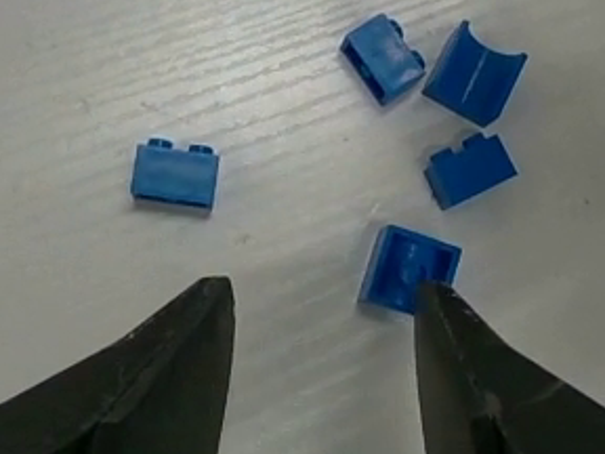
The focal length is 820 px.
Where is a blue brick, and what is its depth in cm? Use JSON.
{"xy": [410, 259], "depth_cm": 16.7}
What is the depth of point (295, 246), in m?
0.167
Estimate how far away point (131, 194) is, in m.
0.163
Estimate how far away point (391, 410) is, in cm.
16.6
